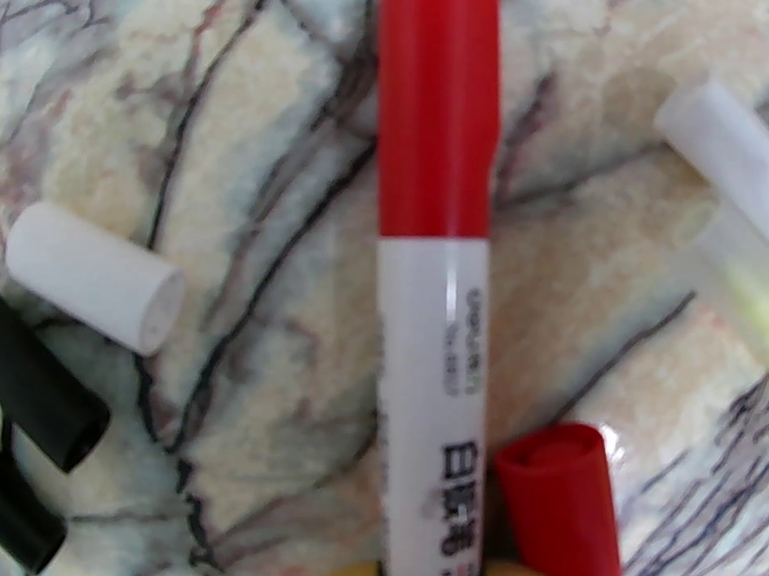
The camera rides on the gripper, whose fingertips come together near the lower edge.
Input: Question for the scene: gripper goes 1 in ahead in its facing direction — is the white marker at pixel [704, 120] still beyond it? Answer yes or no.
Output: no
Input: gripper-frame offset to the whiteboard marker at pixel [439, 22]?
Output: right 0.3 in, up 3.4 in and forward 0.5 in
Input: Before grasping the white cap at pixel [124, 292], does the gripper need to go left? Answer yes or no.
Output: yes
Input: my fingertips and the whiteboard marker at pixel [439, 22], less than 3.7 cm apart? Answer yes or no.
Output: no
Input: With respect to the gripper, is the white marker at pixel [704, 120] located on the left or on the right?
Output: right
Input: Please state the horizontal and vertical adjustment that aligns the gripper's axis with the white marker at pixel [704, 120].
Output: right 1.8 in and up 3.0 in
